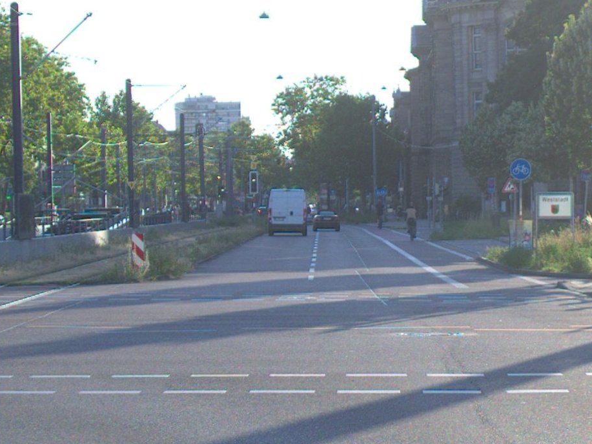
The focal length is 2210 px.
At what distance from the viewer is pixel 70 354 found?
23.0m

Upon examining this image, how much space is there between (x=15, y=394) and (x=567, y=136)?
175 ft

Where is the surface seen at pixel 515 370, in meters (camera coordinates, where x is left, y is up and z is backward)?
(-2.03, -1.36, -20.34)

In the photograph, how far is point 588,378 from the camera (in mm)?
19593

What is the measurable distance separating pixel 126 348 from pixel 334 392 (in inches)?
246

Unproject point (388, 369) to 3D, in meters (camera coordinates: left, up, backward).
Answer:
(-0.88, -1.38, -20.85)

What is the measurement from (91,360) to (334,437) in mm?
7678

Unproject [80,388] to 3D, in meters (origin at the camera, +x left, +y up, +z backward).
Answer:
(1.84, -1.41, -18.90)

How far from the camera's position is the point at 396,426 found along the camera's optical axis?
15440 mm

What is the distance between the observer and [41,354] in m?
23.0

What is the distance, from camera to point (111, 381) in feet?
64.6

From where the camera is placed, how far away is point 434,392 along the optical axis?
18.2 m

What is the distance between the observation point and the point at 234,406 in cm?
1698

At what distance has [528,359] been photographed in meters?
22.0

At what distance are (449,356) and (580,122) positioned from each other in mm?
47794

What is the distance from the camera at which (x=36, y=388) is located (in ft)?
62.1
